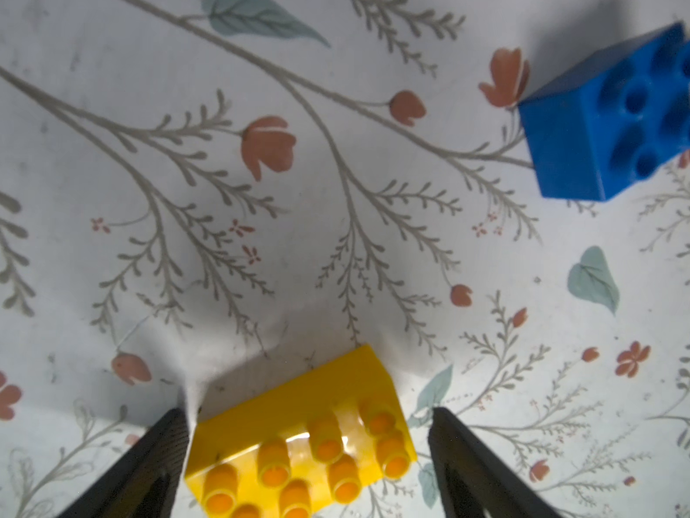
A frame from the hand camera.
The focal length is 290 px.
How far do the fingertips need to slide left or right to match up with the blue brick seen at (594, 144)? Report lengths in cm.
Right: 7.7 centimetres
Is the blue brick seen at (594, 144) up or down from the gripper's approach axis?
Up
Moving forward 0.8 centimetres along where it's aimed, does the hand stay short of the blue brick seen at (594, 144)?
Yes
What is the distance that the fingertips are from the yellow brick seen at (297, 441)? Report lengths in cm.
1.3 centimetres
